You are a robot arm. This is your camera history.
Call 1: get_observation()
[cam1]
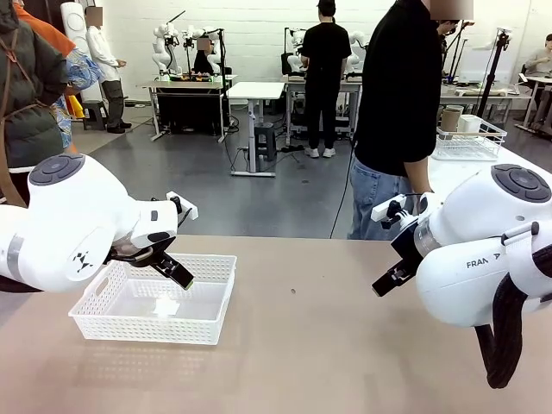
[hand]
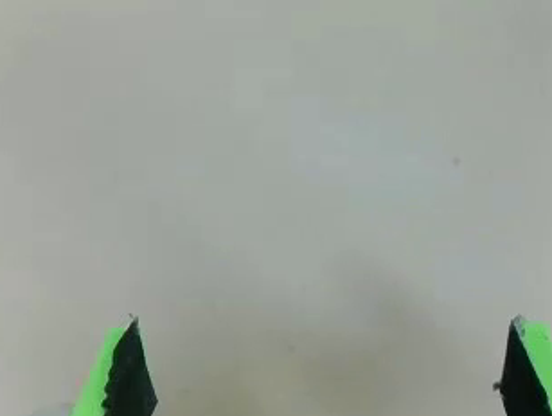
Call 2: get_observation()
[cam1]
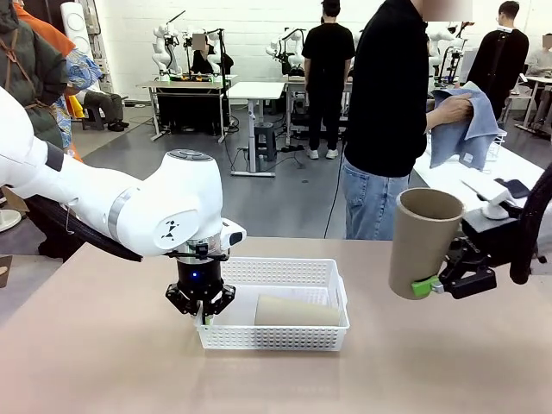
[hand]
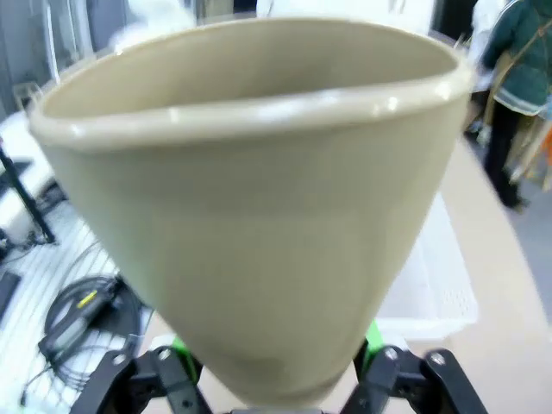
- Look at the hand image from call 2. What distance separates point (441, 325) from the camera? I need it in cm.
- 31.5 cm.
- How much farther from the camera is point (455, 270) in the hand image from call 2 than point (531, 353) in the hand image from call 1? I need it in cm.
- 24.2 cm.
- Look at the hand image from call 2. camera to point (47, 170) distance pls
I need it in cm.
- 71.0 cm.
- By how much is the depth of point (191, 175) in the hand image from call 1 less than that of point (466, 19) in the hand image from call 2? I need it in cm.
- 254.4 cm.
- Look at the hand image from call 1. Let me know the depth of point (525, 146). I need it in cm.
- 26.2 cm.
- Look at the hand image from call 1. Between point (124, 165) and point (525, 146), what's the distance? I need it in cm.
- 16.5 cm.
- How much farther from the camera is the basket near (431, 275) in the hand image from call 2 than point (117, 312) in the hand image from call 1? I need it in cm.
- 17.6 cm.
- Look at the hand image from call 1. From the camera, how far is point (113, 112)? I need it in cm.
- 25.1 cm.
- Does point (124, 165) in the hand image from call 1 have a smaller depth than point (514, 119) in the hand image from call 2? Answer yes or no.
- Yes.
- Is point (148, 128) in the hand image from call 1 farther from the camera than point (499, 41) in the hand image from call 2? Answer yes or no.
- No.
